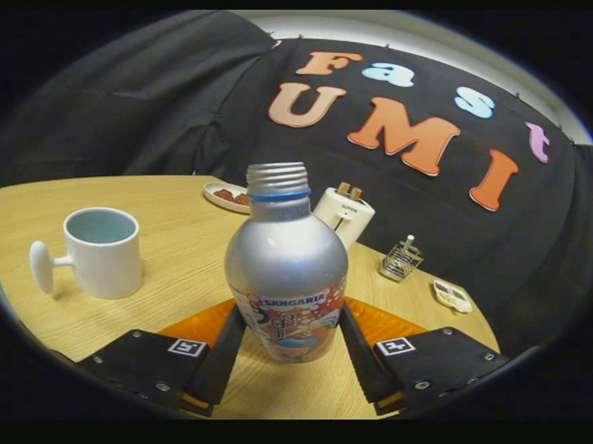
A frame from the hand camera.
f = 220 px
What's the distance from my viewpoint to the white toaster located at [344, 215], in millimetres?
509 millimetres

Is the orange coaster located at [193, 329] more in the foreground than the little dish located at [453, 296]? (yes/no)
Yes

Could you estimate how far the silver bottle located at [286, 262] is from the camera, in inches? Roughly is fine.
4 inches

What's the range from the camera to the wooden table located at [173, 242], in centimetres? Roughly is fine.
32 centimetres

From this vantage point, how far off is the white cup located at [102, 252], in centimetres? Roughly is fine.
12 centimetres

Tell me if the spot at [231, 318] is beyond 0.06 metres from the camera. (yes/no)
Yes

